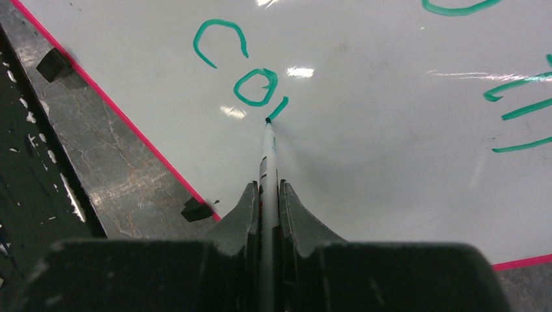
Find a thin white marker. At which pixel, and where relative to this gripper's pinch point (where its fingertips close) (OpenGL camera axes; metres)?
(267,153), offset (-0.002, 0.019, -0.008)

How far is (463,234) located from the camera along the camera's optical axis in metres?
0.189

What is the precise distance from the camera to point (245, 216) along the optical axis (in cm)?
9.2

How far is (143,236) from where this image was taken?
0.863 feet

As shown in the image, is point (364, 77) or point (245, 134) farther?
point (245, 134)

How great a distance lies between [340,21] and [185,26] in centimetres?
9.1

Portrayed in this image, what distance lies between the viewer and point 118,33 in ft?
0.604

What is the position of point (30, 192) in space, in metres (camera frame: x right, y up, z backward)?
(-0.203, -0.030, -0.232)

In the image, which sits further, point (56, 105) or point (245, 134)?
point (56, 105)

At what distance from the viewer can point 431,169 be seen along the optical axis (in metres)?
0.173

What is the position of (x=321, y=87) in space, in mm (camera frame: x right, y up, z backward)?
(28, 41, -166)

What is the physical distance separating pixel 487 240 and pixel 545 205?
39 millimetres

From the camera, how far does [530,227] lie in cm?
17.3

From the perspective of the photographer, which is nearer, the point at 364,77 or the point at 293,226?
the point at 293,226

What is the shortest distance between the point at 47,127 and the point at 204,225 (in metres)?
0.157

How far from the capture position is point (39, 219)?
236mm

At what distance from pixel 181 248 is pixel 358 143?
6.27 inches

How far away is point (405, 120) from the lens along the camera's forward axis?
162 millimetres
